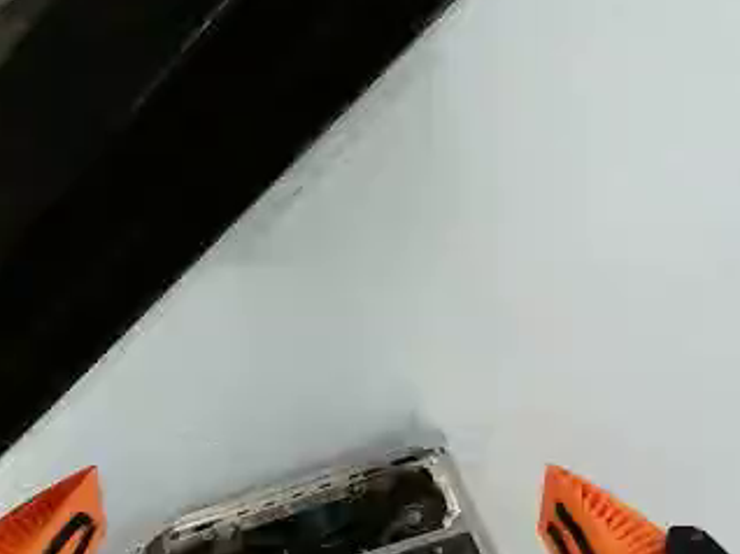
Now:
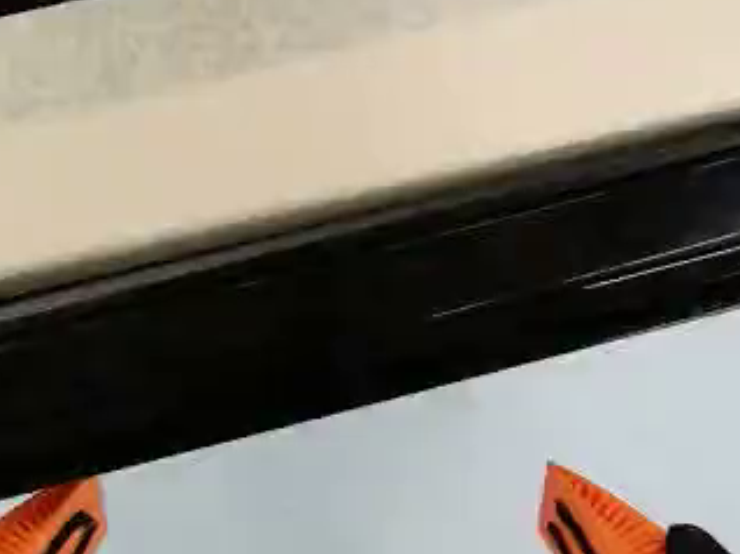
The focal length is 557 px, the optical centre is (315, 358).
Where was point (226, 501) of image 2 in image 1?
[215, 321]
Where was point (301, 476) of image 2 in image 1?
[285, 284]
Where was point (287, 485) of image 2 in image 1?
[273, 296]
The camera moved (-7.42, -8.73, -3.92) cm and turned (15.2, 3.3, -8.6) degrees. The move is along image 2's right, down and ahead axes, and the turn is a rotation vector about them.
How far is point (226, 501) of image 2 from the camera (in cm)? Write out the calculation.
Match in image 1: (215, 321)
Lens distortion: small
Corrected for the turn = (215, 321) rotated by (-15.2, -3.3, 8.6) degrees = (175, 453)
Shift in x = 175 - 226 = -51 px
Pixels from centre = 175 - 315 = -140 px
Depth = (focal length × move right - pixels from centre × move ahead) / shift = (557 × (-7.42) - (-140) × (-3.92)) / (-51) = (-4132.94 - 548.8) / (-51) = -4681.74 / (-51) = 91.8 cm
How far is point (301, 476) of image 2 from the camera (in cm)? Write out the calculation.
Match in image 1: (285, 284)
Lens distortion: small
Corrected for the turn = (285, 284) rotated by (-15.2, -3.3, 8.6) degrees = (253, 426)
Shift in y = 426 - 476 = -50 px
Pixels from centre = 426 - 358 = 68 px
Depth = (focal length × move down - pixels from centre × move ahead) / shift = (557 × (-8.73) - 68 × (-3.92)) / (-50) = (-4862.61 - (-266.56)) / (-50) = -4596.05 / (-50) = 91.9 cm
